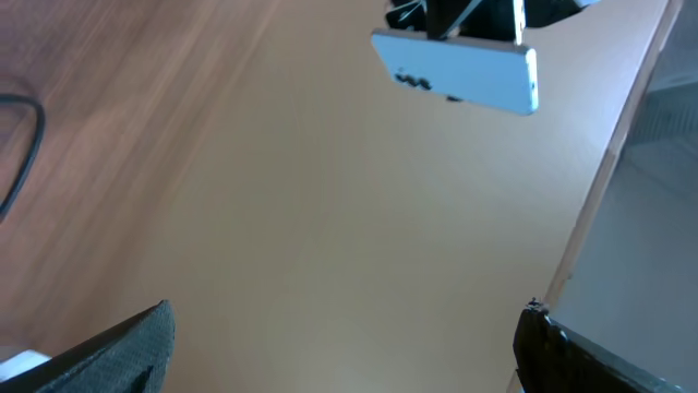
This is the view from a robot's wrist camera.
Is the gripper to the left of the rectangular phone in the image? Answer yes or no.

Yes

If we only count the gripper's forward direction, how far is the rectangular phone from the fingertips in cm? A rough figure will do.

22 centimeters

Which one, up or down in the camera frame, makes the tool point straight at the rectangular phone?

Up

